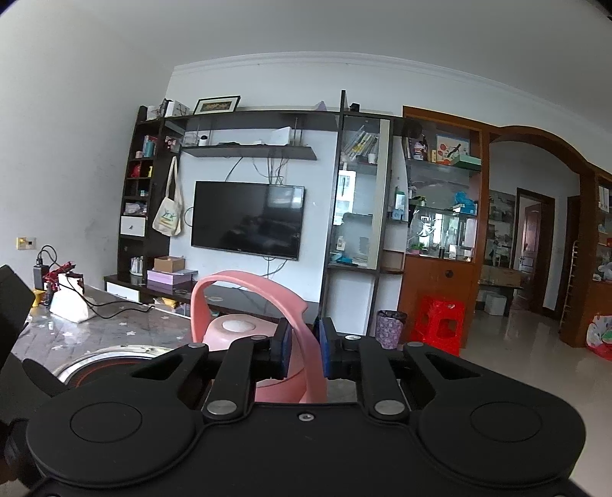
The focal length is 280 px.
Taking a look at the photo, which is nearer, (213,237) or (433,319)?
(433,319)

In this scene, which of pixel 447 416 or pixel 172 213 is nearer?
pixel 447 416

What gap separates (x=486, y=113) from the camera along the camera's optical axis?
2.21 metres

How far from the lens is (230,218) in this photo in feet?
8.38

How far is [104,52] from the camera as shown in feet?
5.32

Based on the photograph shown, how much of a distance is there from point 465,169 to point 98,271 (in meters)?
3.73

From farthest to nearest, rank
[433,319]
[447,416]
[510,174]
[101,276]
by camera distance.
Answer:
1. [510,174]
2. [101,276]
3. [433,319]
4. [447,416]

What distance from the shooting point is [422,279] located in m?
2.32

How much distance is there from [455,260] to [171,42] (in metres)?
3.52

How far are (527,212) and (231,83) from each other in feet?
17.53

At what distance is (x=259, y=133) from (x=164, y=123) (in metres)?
0.96

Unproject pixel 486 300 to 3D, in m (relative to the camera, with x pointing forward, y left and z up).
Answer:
(3.769, -2.809, -0.722)

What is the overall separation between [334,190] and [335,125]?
0.64 meters

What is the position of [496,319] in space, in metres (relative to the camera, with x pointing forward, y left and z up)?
(3.402, -2.765, -0.950)

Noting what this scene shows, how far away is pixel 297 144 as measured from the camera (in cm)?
242.6

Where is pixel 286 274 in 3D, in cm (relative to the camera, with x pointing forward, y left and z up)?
(255.1, 17.1, -18.2)

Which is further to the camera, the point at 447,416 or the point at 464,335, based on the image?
the point at 464,335

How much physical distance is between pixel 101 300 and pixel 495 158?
4.94 m

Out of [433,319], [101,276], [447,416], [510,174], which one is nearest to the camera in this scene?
[447,416]

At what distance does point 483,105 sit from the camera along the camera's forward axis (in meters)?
2.21

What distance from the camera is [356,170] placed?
2124mm

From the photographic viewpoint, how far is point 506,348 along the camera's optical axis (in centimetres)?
232.6

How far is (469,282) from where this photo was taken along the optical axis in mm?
2276
